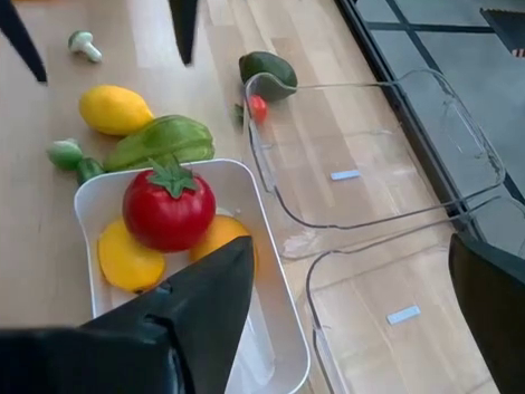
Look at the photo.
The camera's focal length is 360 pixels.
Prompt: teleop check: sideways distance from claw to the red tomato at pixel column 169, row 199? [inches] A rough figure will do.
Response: left: 5

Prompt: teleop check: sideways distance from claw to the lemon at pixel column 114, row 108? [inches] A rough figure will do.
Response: left: 8

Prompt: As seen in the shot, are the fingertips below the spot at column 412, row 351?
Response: no

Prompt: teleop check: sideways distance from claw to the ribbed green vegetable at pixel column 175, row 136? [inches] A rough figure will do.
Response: left: 6

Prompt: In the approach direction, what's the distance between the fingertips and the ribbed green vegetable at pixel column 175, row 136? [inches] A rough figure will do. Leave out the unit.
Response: 10

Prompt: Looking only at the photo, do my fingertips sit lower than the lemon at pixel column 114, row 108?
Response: yes

